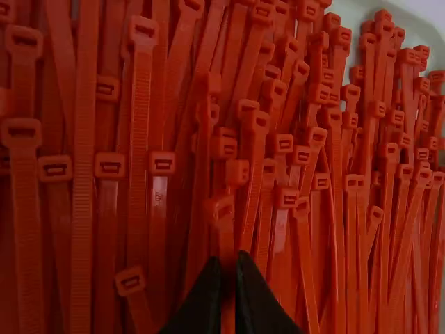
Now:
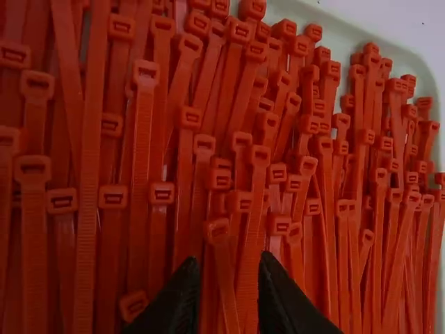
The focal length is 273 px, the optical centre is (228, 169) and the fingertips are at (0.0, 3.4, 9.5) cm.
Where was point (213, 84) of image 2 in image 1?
[217, 48]
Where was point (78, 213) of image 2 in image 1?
[73, 183]
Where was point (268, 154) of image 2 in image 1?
[267, 121]
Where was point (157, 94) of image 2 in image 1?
[156, 56]
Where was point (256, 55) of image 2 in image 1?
[262, 17]
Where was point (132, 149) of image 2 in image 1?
[130, 115]
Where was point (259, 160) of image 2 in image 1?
[259, 127]
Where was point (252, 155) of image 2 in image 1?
[252, 121]
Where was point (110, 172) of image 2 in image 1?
[107, 139]
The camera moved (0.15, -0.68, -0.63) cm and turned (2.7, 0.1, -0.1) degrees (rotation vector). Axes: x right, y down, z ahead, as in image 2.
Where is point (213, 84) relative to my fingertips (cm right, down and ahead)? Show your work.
In image 1: (217, 48)
Lens distortion: small
Without the rotation = (217, 48) rotated by (-2.7, -0.1, 0.1) degrees = (217, 63)
Parallax in y = 63 − 84 = -21 px
Pixels from centre = 63 − 169 = -106 px
Depth = (focal length × move down − pixels from centre × move ahead) / parallax = (273 × (-0.68) − (-106) × (-0.63)) / (-21) = (-185.64 − 66.78) / (-21) = -252.42 / (-21) = 12.0 cm
Right of the camera = (x − centre x) × depth / focal length = (213 − 228) × 12.0 / 273 = -0.7 cm
Down from the camera = (y − centre y) × depth / focal length = (84 − 169) × 12.0 / 273 = -3.7 cm
From the fingertips = (right, down, depth) − fingertips = (-0.7, -3.7, 12.0) − (0.0, 3.4, 9.5) = (-0.7, -7.1, 2.5) cm
If I closed now, would that point be between the fingertips? no
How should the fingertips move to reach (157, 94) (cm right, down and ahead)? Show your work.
In image 1: (156, 56)
Lens distortion: small, but the parallax is too slight for a reliable depth
Estimated depth ≈ 10.3 cm
Right of the camera = (x − centre x) × depth / focal length = (157 − 228) × 10.3 / 273 = -2.7 cm
Down from the camera = (y − centre y) × depth / focal length = (94 − 169) × 10.3 / 273 = -2.8 cm
From the fingertips = (right, down, depth) − fingertips = (-2.7, -2.8, 10.3) − (0.0, 3.4, 9.5) = (-2.7, -6.2, 0.8) cm
If I closed now, would that point be between the fingertips? no
